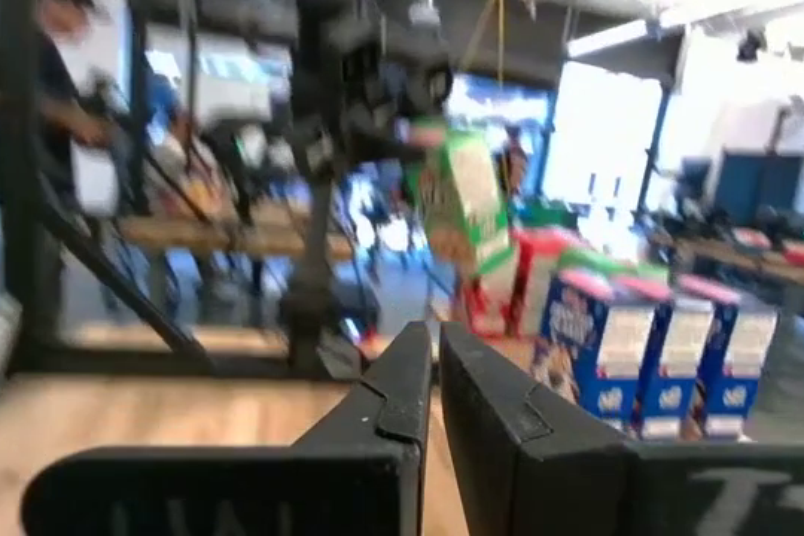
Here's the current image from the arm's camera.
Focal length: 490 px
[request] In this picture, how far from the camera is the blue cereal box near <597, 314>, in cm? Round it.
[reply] 33
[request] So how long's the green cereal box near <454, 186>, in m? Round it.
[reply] 0.12
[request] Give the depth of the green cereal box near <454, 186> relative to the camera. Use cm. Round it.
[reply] 38
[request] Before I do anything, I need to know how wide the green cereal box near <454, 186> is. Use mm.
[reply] 70
